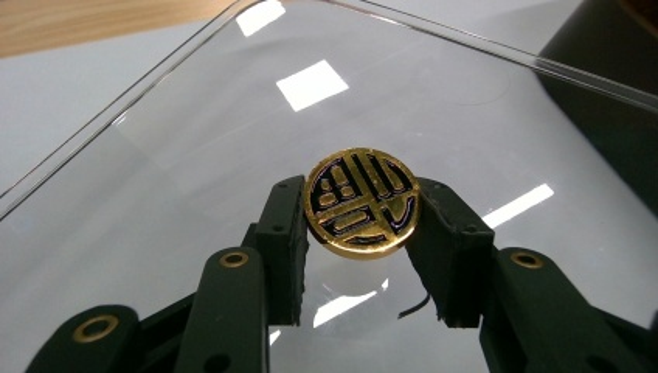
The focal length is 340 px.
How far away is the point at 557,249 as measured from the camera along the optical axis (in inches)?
7.00

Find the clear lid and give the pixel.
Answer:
[194, 162]

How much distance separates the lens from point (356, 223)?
0.091 meters

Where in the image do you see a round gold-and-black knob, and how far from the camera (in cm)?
(363, 201), 9.4 cm

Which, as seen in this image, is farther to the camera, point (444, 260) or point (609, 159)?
point (609, 159)

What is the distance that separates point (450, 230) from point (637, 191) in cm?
20.0

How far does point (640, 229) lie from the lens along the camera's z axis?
0.189 metres

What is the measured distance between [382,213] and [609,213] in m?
0.177

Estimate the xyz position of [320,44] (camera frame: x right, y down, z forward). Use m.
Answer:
(-0.006, -0.097, 0.228)

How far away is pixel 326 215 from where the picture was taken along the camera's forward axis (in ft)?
0.304

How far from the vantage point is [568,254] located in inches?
6.98

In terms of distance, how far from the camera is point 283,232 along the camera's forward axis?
0.074 m

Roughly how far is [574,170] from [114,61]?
0.297 metres

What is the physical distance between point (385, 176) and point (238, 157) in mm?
112

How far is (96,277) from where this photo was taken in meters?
0.155

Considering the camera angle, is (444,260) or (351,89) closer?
(444,260)

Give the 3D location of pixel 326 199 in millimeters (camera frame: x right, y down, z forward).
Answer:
(-1, 4, 95)

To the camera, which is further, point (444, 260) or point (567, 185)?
point (567, 185)

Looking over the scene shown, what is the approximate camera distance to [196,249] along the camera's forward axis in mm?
165
